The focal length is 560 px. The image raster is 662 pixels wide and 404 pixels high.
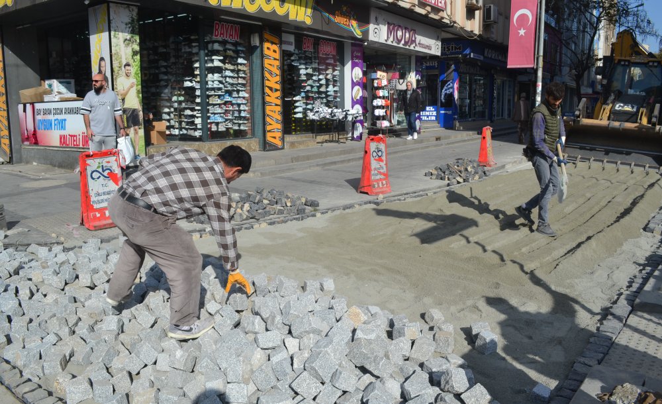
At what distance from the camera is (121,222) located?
13.1 feet

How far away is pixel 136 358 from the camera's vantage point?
12.6ft

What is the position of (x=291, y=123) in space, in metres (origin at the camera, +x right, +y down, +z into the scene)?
(-1.25, -2.49, 17.64)

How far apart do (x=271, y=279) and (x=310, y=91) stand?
1379 centimetres

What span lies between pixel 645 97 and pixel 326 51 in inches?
394

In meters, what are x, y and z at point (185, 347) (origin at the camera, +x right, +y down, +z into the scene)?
(-1.03, 1.03, 3.94)

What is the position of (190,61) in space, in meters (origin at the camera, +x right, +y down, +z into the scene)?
(-3.63, -3.61, 14.32)

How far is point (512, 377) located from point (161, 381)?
2.37m

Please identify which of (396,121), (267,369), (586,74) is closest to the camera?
(267,369)

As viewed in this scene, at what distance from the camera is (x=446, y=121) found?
28203 mm

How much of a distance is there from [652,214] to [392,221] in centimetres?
427

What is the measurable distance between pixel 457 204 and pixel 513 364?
17.1ft

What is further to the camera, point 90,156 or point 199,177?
point 90,156

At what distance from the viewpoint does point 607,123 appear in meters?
13.8

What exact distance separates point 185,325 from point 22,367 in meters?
1.14

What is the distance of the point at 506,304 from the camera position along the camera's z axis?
5004 millimetres

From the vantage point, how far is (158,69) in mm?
14211

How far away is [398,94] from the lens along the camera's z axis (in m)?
23.9

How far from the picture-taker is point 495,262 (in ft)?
20.3

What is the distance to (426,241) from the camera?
7.07 meters

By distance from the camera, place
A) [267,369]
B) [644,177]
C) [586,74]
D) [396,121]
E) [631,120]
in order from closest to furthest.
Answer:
[267,369], [644,177], [631,120], [396,121], [586,74]

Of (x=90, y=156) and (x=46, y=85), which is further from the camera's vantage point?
(x=46, y=85)
